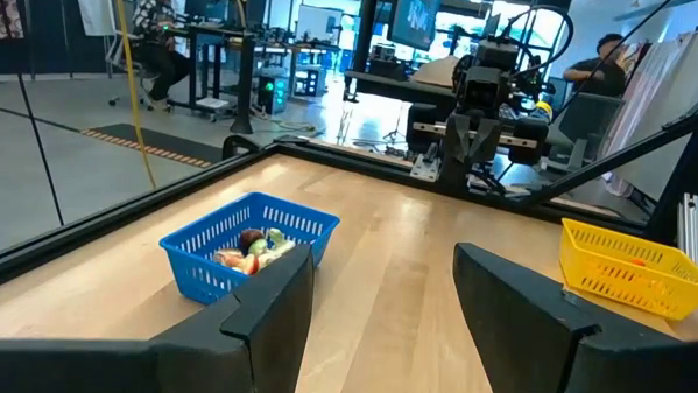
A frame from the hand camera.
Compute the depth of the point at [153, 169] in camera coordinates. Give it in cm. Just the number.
262.4
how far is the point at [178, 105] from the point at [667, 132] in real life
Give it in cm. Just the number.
425.2
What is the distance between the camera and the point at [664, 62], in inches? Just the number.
147.0
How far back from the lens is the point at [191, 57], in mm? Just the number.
3794
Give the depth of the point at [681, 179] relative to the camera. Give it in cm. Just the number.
61.7
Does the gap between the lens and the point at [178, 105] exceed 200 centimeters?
Yes
